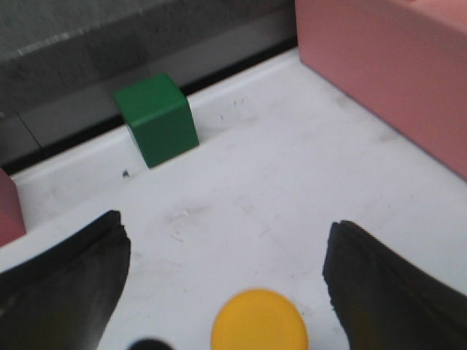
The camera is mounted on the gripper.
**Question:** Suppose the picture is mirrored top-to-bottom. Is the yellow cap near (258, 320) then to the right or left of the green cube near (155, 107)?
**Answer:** Right

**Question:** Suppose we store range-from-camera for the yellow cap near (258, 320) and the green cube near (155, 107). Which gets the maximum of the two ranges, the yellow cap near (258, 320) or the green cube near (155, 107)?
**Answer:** The green cube

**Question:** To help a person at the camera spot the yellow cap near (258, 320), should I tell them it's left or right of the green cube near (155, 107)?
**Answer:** Right

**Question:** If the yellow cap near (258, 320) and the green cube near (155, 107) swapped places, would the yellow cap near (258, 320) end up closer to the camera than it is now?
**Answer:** No

